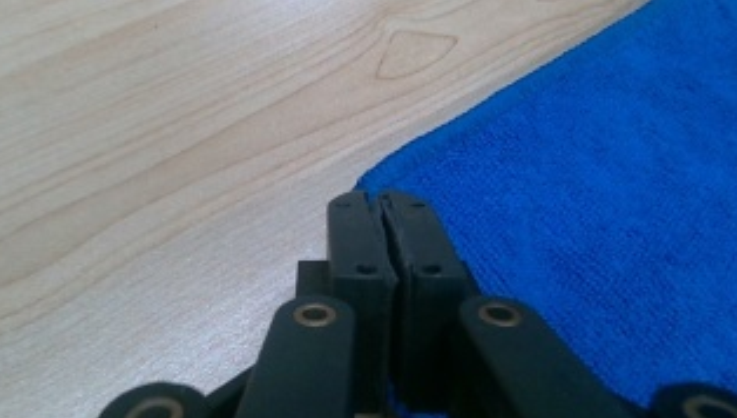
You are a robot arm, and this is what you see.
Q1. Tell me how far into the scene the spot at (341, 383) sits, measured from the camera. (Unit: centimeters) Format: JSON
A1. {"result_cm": 5.9}

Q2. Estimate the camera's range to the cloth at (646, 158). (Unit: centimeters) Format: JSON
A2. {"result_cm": 13.7}

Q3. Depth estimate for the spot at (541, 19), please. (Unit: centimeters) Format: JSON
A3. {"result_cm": 17.2}

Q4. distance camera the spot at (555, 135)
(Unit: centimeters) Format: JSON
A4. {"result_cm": 13.6}

